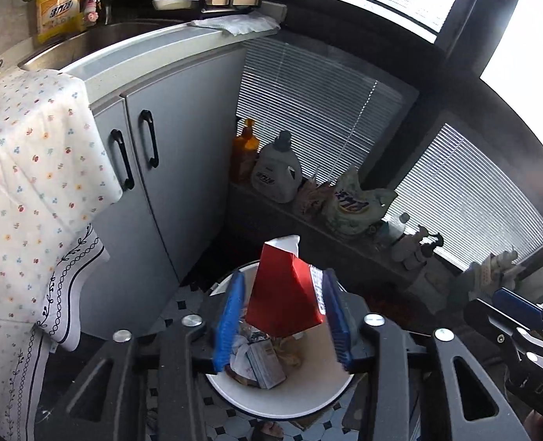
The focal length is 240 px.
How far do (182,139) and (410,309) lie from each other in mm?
1041

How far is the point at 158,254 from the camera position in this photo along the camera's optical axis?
0.61 meters

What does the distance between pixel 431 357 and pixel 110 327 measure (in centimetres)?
70.4

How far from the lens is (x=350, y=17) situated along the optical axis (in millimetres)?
402

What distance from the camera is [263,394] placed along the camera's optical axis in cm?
36.9

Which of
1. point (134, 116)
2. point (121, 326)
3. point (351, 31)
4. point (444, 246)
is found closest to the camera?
point (134, 116)

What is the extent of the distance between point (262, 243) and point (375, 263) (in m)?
0.47

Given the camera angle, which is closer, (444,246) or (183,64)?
(183,64)

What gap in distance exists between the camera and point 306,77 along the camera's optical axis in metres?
0.58

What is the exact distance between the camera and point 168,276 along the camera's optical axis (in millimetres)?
737

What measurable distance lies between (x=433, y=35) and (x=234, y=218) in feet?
3.05

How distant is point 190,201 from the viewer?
63.2 centimetres

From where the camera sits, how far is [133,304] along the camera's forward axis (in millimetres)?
583

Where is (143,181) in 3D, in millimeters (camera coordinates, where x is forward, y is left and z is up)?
(408, 243, 72)

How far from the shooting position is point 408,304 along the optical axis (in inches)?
33.37

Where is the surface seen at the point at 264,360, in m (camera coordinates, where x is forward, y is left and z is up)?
(0.449, 0.017, -0.296)

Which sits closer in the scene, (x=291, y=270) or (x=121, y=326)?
(x=291, y=270)
